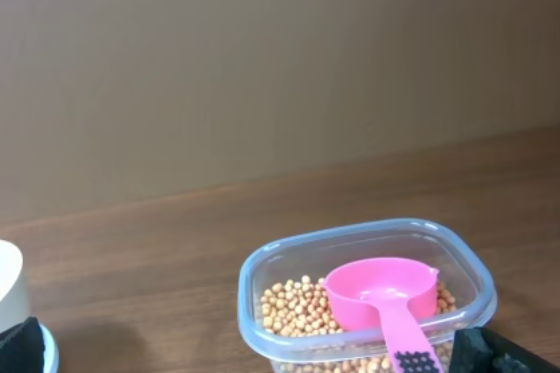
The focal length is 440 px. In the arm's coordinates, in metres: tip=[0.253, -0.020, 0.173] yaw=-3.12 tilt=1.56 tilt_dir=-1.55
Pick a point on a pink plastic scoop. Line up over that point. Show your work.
Pink plastic scoop: pixel (382, 289)
Going straight down, the gripper lands: below the image
Gap right in the image ≈ 0.069 m
Gap up in the image ≈ 0.187 m
Image right, in the arm's axes = (cos(yaw), sin(yaw)) = (cos(-3.12), sin(-3.12)) = (-1.000, -0.022)
Image up, in the arm's axes = (-sin(yaw), cos(yaw)) = (0.022, -1.000)
Move = gap right × image right + gap up × image up = 0.069 × (-1.000, -0.022) + 0.187 × (0.022, -1.000) = (-0.065, -0.189) m
Target = tip + move = (0.253, -0.020) + (-0.065, -0.189) = (0.188, -0.209) m
Distance to move = √((-0.065)² + (-0.189)²) = 0.200 m
Lined up before the move (within 0.02 m)? 0.200 ≥ 0.02, so no
